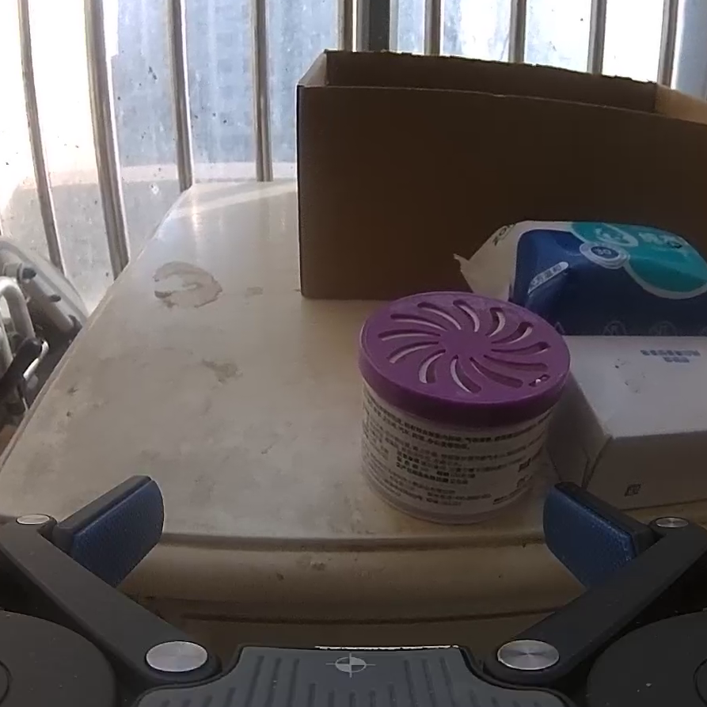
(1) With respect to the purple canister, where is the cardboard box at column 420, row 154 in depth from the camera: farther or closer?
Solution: farther
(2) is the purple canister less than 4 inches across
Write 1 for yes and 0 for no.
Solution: 1
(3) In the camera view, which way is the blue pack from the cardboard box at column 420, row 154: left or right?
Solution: right
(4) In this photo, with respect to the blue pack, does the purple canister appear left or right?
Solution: left
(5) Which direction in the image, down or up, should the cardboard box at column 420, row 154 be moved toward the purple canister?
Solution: down
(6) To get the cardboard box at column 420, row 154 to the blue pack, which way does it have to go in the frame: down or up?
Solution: down
